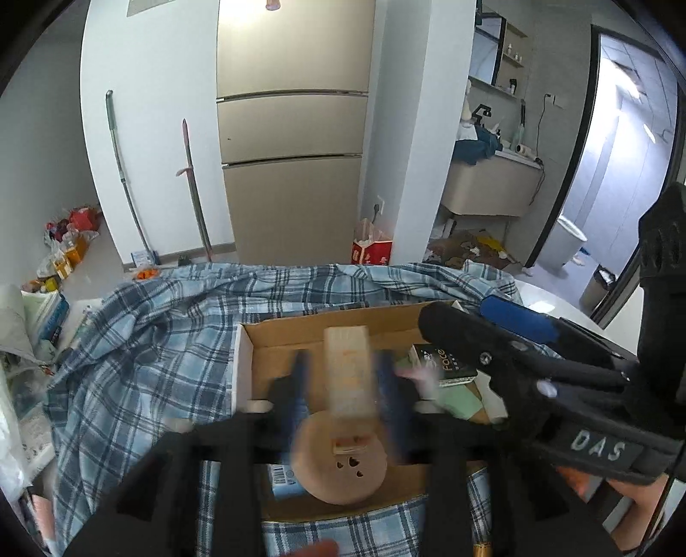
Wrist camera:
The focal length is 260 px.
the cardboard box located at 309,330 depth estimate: 265mm
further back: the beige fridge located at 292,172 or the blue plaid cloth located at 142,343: The beige fridge
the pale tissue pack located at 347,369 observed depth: 105mm
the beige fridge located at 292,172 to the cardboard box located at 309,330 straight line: 789mm
